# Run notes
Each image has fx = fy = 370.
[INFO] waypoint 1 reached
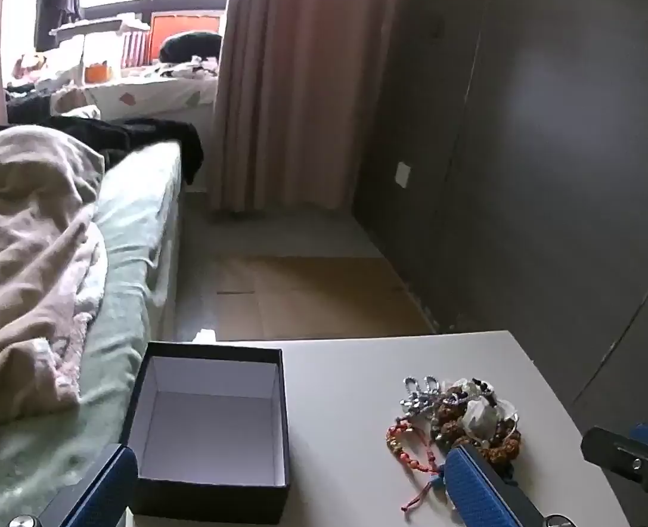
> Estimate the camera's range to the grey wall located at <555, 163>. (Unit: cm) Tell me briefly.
Depth: 72.1 centimeters.
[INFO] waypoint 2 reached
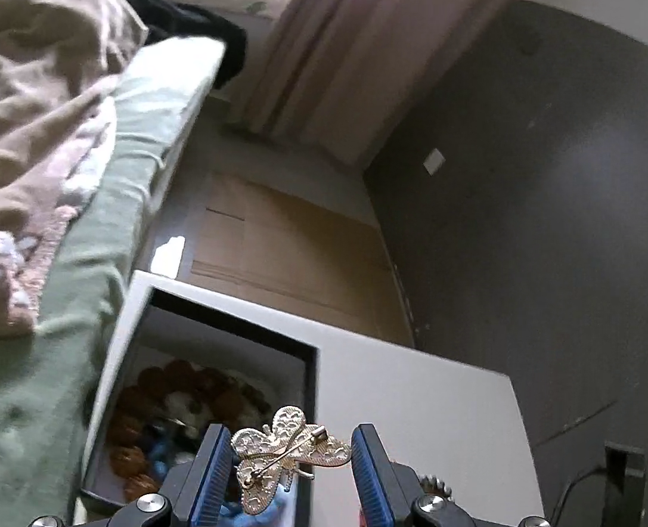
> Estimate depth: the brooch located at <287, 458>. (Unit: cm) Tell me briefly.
10.5 centimeters, roughly.
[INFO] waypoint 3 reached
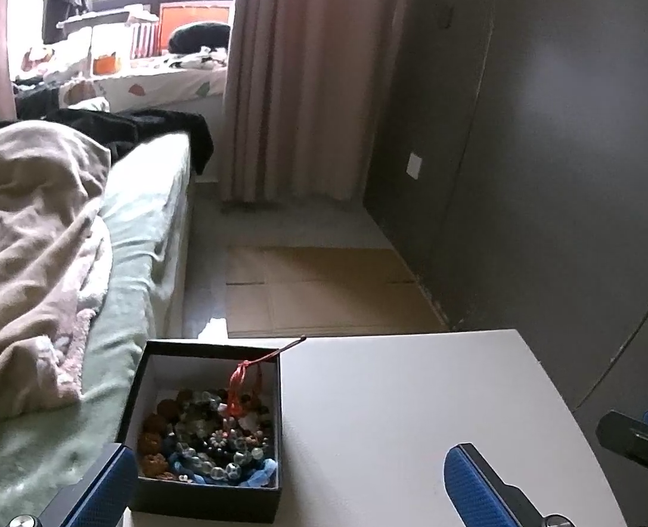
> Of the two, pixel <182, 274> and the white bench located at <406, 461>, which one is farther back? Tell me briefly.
Pixel <182, 274> is the more distant one.
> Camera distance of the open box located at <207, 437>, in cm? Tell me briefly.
Its depth is about 22.7 centimeters.
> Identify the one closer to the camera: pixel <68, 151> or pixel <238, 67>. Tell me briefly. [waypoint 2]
Pixel <68, 151>, by the look of it.
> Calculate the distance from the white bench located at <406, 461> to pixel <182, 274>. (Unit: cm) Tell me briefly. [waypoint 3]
~77.2 centimeters
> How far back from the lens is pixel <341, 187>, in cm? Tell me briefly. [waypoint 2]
The camera is 157.5 centimeters from pixel <341, 187>.
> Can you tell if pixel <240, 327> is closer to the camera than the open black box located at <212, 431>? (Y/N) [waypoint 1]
N
